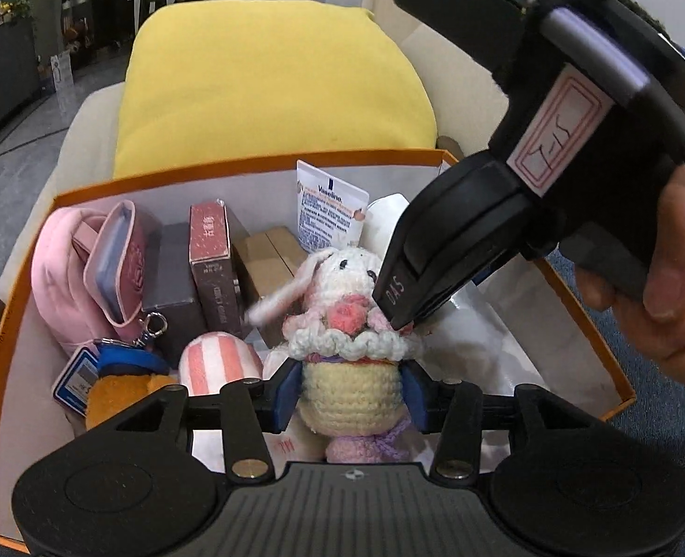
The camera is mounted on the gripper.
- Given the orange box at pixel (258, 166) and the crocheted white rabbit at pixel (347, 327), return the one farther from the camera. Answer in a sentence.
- Between the orange box at pixel (258, 166) and the crocheted white rabbit at pixel (347, 327), the greater distance from the camera belongs to the orange box.
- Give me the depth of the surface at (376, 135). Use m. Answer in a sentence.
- Measured from the camera, the surface at (376, 135) is 0.311 meters away.
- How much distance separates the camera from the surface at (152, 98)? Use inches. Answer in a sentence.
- The surface at (152, 98) lies at roughly 11.4 inches from the camera.
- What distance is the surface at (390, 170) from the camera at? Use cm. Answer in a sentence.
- The surface at (390, 170) sits 22.5 centimeters from the camera.
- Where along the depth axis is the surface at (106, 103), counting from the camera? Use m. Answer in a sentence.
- The surface at (106, 103) is at a depth of 0.383 meters.
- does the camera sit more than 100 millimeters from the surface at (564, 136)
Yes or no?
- no
